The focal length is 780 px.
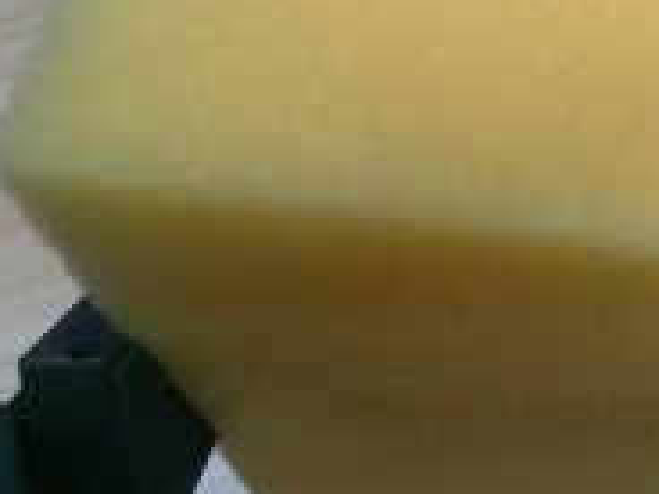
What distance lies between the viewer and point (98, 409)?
0.071m

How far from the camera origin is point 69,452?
0.239 feet

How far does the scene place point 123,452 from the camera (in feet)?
0.238

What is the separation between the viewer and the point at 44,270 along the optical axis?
0.240m

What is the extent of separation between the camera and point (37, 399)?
0.071 m

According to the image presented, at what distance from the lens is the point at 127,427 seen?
72 millimetres

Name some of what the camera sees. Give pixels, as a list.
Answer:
- yellow sponge (585, 220)
